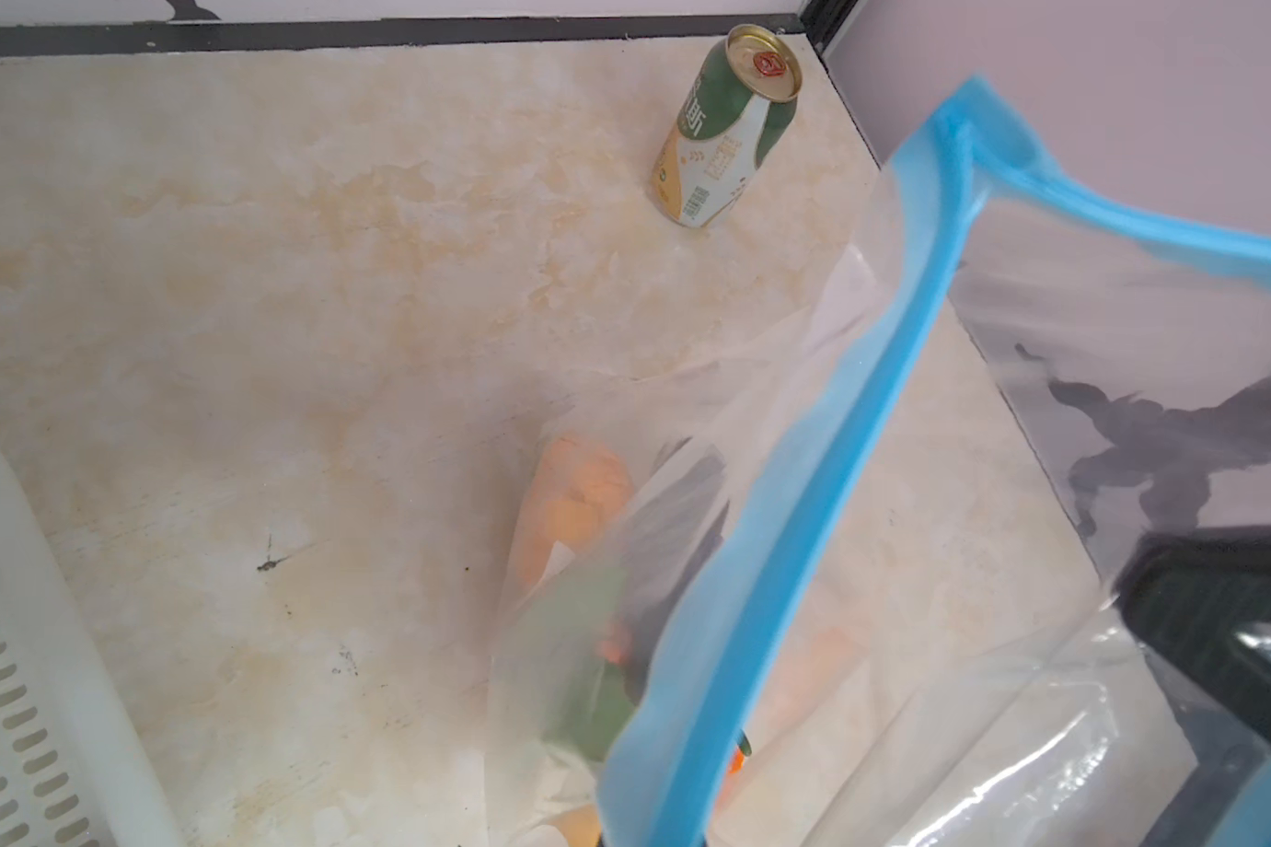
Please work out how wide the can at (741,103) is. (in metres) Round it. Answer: 0.06
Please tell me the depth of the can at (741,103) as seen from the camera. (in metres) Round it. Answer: 0.38
